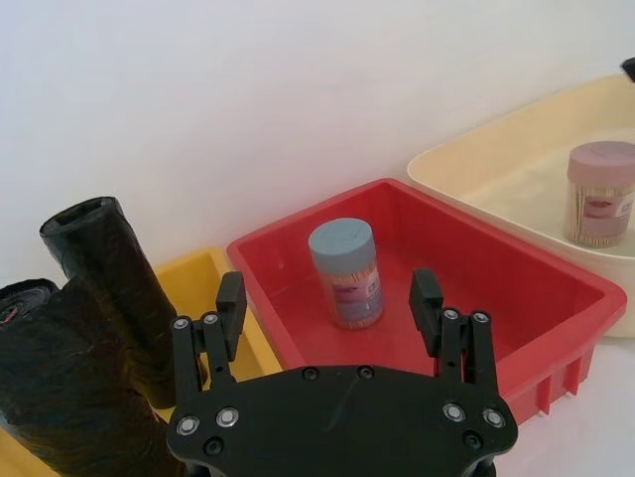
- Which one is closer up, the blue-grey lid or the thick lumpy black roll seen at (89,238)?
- the thick lumpy black roll
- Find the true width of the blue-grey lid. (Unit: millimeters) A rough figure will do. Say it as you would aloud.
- forty-eight millimetres
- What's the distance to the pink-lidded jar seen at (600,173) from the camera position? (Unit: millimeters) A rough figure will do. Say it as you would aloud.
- three hundred nine millimetres
